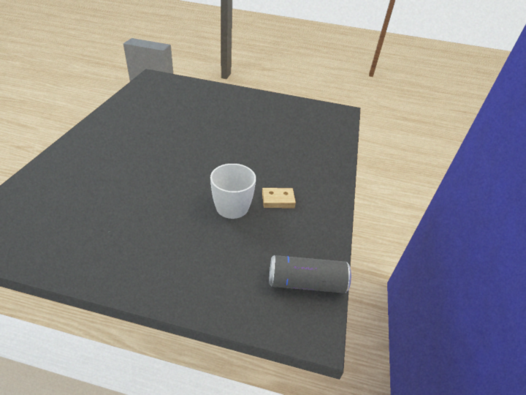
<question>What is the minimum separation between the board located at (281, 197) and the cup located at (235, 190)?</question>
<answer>2.9 cm</answer>
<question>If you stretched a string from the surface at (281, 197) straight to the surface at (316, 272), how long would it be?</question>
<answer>22.8 cm</answer>
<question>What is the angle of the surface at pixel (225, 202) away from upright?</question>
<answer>5 degrees</answer>
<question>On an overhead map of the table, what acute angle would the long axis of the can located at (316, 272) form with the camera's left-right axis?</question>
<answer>3 degrees</answer>
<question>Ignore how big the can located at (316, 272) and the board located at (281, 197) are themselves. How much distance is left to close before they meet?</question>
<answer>15.8 cm</answer>
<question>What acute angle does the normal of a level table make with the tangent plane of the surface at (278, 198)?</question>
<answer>90 degrees</answer>
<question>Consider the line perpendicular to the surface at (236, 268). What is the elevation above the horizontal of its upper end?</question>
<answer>90 degrees</answer>
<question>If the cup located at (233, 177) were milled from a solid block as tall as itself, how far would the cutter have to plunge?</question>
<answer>7.6 cm</answer>
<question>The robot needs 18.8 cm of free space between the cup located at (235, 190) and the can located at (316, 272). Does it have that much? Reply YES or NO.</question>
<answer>NO</answer>
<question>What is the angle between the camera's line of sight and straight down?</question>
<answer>48 degrees</answer>
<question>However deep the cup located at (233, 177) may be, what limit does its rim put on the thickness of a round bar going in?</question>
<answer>8.4 cm</answer>
